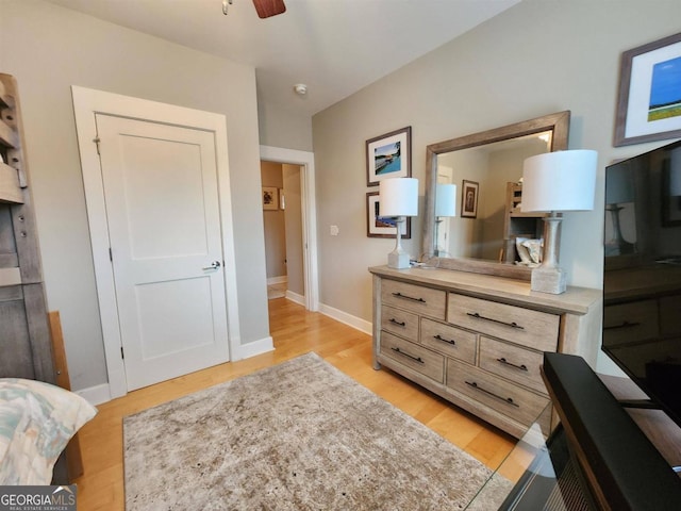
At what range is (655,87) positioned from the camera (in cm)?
131

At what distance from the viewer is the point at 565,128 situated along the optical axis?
152cm

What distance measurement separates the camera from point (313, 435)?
63.7 inches

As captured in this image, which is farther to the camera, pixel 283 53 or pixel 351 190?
pixel 351 190

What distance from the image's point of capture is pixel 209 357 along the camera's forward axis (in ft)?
8.01

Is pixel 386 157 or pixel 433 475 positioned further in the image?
pixel 386 157

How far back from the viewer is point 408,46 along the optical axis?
2166 mm

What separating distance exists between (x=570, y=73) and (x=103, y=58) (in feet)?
9.83

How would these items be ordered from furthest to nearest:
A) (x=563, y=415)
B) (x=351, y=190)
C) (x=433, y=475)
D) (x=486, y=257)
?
1. (x=351, y=190)
2. (x=486, y=257)
3. (x=433, y=475)
4. (x=563, y=415)

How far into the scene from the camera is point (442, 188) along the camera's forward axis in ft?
7.23

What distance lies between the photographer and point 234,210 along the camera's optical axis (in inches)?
97.0

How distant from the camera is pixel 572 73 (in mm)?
1555

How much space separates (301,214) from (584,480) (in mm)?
3705

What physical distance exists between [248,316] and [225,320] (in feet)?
0.72

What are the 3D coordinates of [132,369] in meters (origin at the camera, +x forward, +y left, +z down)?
(2.11, 1.62, 0.89)

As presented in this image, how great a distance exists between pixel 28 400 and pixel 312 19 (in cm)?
248

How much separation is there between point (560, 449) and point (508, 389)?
0.71 m

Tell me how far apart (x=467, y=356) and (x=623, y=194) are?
1.13 m

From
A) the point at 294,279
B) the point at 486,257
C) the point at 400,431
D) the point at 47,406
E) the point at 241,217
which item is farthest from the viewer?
the point at 294,279

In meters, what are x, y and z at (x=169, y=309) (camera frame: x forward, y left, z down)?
(2.23, 1.41, 0.44)

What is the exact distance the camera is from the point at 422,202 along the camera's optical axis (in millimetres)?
2391

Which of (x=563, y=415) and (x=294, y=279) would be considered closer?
(x=563, y=415)

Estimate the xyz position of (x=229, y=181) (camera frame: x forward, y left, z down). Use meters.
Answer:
(2.38, 0.98, -0.65)
